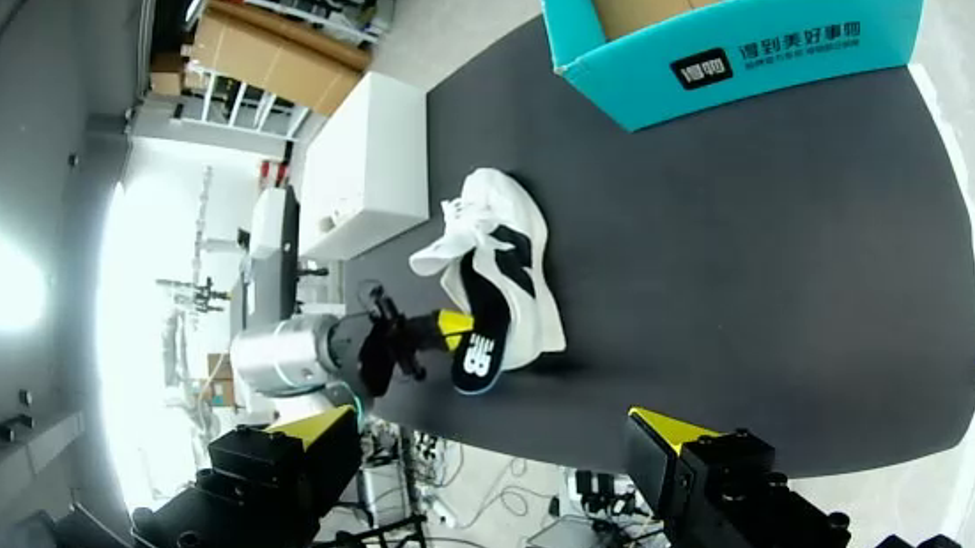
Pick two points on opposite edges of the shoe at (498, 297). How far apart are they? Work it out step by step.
Real span ≈ 23.4 cm
Opposite edges: (460, 197), (523, 364)
Span in pixels = √((523 − 460)² + (364 − 197)²) = 178 px
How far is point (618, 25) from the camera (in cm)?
40.7
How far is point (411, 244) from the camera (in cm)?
72.9
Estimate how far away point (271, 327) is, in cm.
47.9
